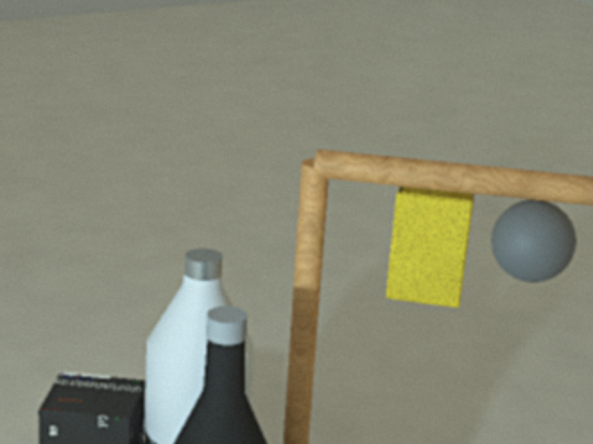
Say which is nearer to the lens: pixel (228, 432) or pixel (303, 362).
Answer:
pixel (228, 432)
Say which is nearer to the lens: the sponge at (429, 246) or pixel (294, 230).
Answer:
sponge at (429, 246)
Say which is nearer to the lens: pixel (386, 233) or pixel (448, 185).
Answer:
pixel (448, 185)
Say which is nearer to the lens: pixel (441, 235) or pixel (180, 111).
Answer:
pixel (441, 235)
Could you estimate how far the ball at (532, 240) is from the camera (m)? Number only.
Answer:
0.977
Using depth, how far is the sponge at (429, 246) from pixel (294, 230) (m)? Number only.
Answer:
0.902
